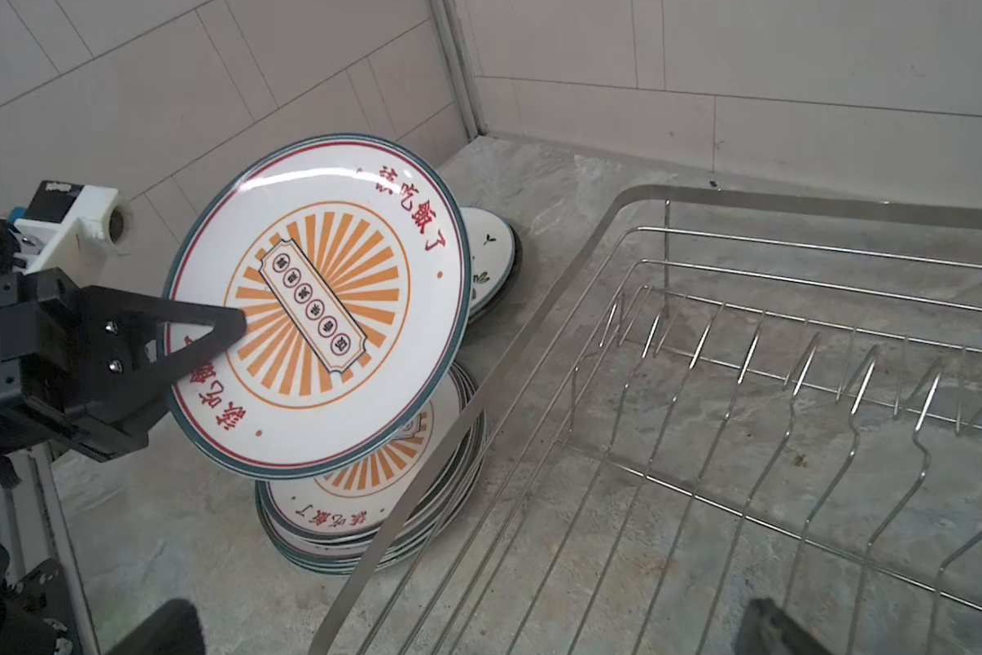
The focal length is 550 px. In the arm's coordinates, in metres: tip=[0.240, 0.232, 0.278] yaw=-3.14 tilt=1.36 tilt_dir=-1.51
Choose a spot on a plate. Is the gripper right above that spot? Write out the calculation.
Plate: at (328, 242)
Spot straight below the gripper: below the picture
Offset right in the picture ≈ -0.088 m
Offset up in the picture ≈ 0.233 m
Picture right, in the arm's axes = (cos(yaw), sin(yaw)) = (cos(-3.14), sin(-3.14)) = (-1.000, -0.002)
Picture up, in the arm's axes = (-sin(yaw), cos(yaw)) = (0.002, -1.000)
Move = offset right · picture right + offset up · picture up = -0.088 · (-1.000, -0.002) + 0.233 · (0.002, -1.000) = (0.088, -0.233) m
Target = tip + move = (0.240, 0.232) + (0.088, -0.233) = (0.328, -0.001) m
Length of the move = √(0.088² + (-0.233)²) = 0.249 m
Lined up (within 0.02 m)? 0.249 ≥ 0.02, so no
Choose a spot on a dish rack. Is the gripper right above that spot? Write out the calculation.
Dish rack: at (849, 408)
Spot straight below the gripper: below the picture
Offset right in the picture ≈ 0.215 m
Offset up in the picture ≈ 0.215 m
Picture right, in the arm's axes = (cos(yaw), sin(yaw)) = (cos(-3.14), sin(-3.14)) = (-1.000, -0.002)
Picture up, in the arm's axes = (-sin(yaw), cos(yaw)) = (0.002, -1.000)
Move = offset right · picture right + offset up · picture up = 0.215 · (-1.000, -0.002) + 0.215 · (0.002, -1.000) = (-0.215, -0.215) m
Target = tip + move = (0.240, 0.232) + (-0.215, -0.215) = (0.025, 0.017) m
Length of the move = √((-0.215)² + (-0.215)²) = 0.304 m
Lined up (within 0.02 m)? 0.304 ≥ 0.02, so no
